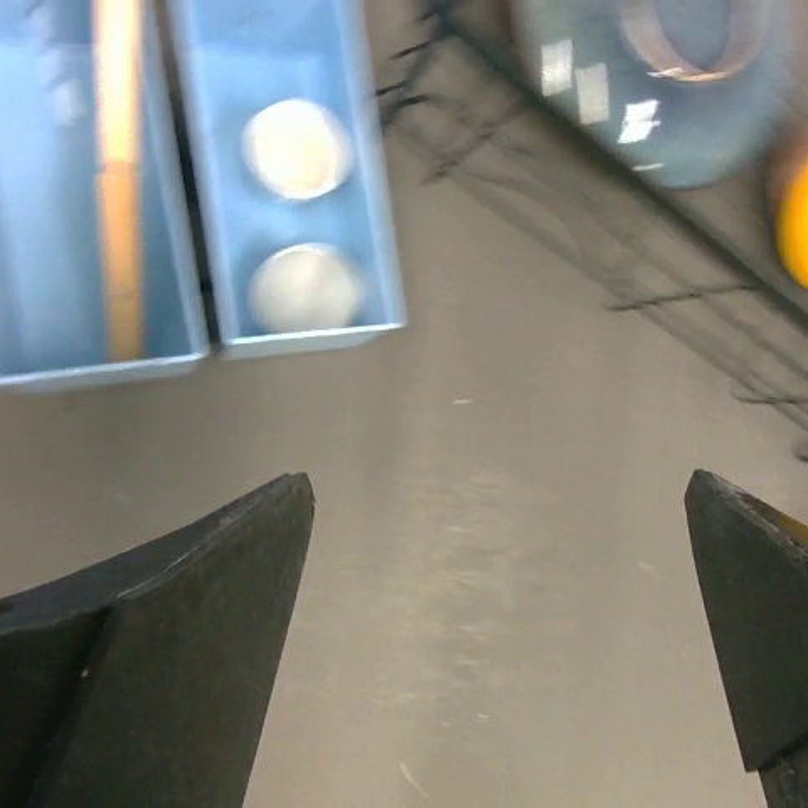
> If the gripper were to line up with the blue tray seen at (249, 54), would it shift left or right?
Left
> How much does the wrist need to advance for the fingertips to be even with the rack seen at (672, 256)?
About 11.3 in
> How far forward until the jaws are level with the blue tray seen at (249, 54)?
About 11.0 in
